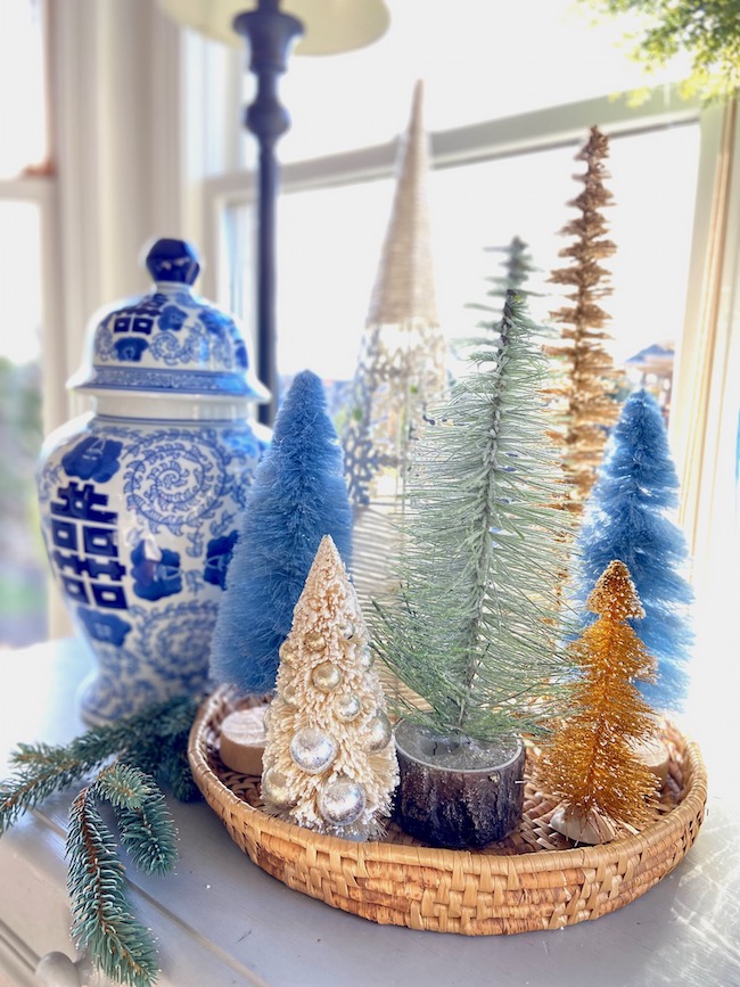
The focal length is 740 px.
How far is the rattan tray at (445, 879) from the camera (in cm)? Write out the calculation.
Endpoints: (191, 772), (706, 814)
Actual size ≈ 27.9 cm
Size in the image = sqrt((706 - 191)^2 + (814 - 772)^2) = 517 px
Depth = focal length * actual size / size in the image = 740 * 27.9 / 517 = 39.9 cm
